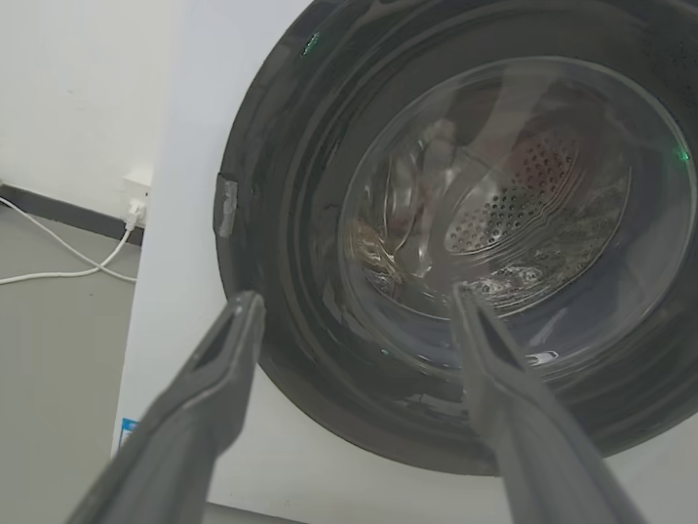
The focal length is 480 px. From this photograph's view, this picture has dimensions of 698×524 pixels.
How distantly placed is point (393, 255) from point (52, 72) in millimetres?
867

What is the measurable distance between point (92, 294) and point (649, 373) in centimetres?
94.1

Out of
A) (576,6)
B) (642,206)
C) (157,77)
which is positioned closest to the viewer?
(576,6)

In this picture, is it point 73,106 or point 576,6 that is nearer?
point 576,6

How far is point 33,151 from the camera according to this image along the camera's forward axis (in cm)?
103.3

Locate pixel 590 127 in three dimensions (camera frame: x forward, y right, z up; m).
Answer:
(0.396, 0.204, 0.114)

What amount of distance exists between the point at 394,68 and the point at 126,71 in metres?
0.788

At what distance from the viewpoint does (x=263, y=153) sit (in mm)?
364

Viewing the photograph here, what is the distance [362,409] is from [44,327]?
2.121 ft

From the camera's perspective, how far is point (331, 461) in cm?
56.8

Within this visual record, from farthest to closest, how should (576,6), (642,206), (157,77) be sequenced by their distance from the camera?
(157,77) > (642,206) > (576,6)

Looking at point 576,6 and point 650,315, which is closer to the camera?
point 576,6

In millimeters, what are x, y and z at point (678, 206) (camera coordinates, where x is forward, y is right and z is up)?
(396, 283, 48)

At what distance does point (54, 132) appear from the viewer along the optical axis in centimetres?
100.9

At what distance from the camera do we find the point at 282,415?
1.745 ft

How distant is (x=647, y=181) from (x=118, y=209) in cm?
104.4

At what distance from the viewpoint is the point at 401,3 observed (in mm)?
323

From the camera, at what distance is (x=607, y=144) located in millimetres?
402

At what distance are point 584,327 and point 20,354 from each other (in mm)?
823

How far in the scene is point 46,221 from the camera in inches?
43.25

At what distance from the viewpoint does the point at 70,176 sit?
1.060 meters

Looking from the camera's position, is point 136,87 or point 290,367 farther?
point 136,87

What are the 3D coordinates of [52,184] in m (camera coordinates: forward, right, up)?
(1.071, -0.656, 0.171)
